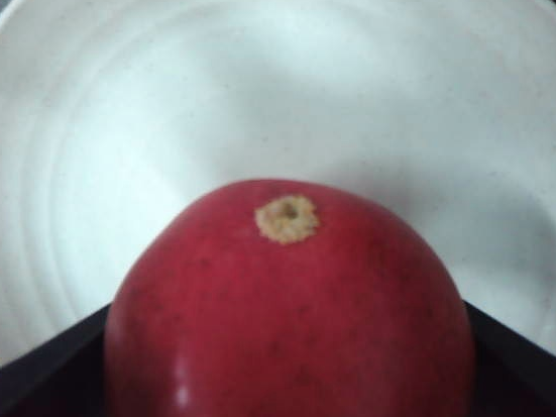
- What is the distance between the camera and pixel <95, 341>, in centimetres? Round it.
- 9 centimetres
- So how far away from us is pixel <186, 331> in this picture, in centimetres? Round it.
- 8 centimetres
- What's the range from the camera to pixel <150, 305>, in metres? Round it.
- 0.08 metres
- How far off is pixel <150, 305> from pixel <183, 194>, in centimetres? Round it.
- 7 centimetres
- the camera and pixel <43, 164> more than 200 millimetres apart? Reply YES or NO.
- NO
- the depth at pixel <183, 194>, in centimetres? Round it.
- 15 centimetres
